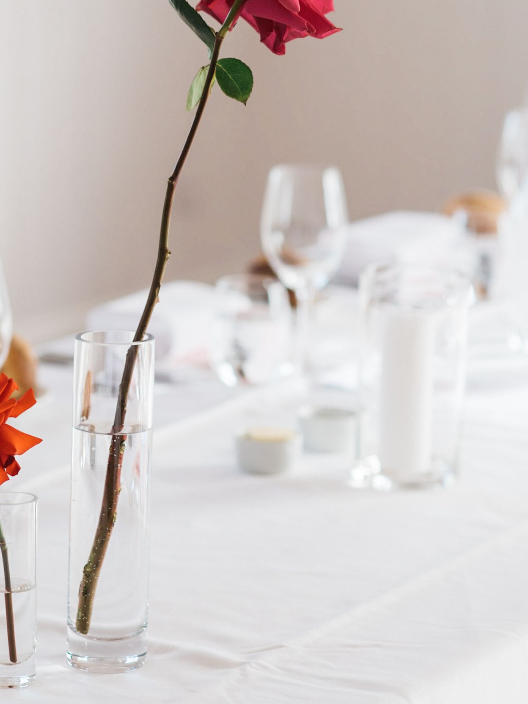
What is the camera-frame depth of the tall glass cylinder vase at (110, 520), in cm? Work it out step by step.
Edge pixels: (115, 330), (106, 670)
Actual span parallel to the image plane: about 23.5 cm
Span in pixels = sqrt((115 - 106)^2 + (670 - 330)^2) = 340 px
Focal length: about 3110 px
Depth = focal length * actual span / span in pixels = 3110 * 23.5 / 340 = 215.0 cm
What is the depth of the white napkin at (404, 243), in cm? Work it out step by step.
Edge pixels: (338, 268), (475, 254)
Actual span parallel to the image plane: about 16.5 cm
Span in pixels = sqrt((475 - 338)^2 + (268 - 254)^2) = 138 px
Depth = focal length * actual span / span in pixels = 3110 * 16.5 / 138 = 371.8 cm
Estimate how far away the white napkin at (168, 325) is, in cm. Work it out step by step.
Edge pixels: (86, 325), (212, 325)
Actual span parallel to the image plane: about 12.5 cm
Span in pixels = 212 - 86 = 126 px
Depth = focal length * actual span / span in pixels = 3110 * 12.5 / 126 = 308.5 cm
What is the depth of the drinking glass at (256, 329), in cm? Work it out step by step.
Edge pixels: (252, 275), (252, 385)
Actual span parallel to the image plane: about 10.2 cm
Span in pixels = 385 - 275 = 110 px
Depth = focal length * actual span / span in pixels = 3110 * 10.2 / 110 = 288.4 cm
